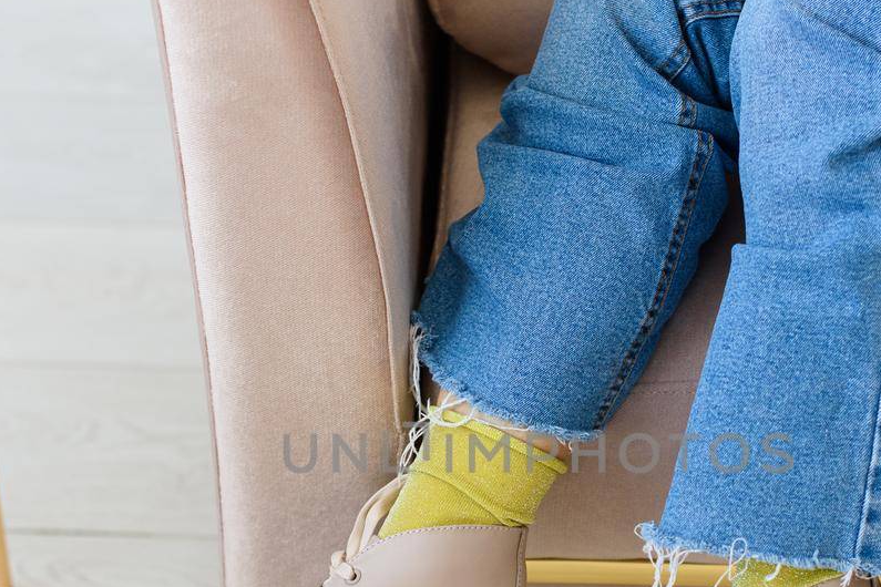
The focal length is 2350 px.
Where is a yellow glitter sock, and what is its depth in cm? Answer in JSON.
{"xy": [472, 480], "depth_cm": 129.0}
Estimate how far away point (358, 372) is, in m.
1.312
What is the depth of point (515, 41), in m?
1.458
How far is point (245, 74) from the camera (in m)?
1.214
